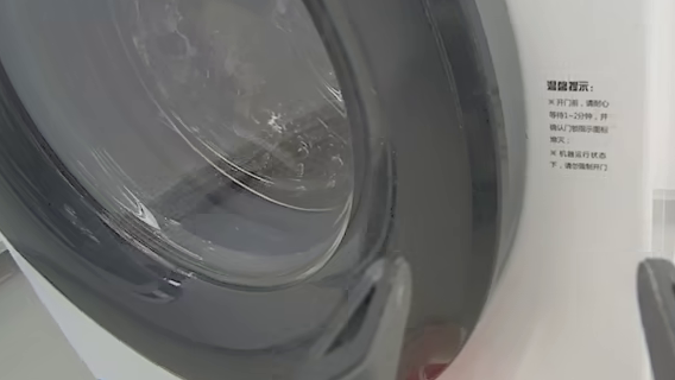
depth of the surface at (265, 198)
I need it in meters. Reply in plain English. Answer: The camera is separated from the surface at (265, 198) by 0.446 m.
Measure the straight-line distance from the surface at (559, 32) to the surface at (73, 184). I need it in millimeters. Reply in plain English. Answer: The surface at (559, 32) and the surface at (73, 184) are 389 mm apart.
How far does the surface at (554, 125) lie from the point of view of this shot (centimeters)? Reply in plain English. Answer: Relative to the camera, the surface at (554, 125) sits at a depth of 26.4 cm.
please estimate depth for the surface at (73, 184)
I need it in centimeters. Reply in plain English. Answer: The distance from the camera to the surface at (73, 184) is 50.1 cm.
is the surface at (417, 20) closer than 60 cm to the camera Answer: yes
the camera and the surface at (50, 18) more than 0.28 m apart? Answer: yes
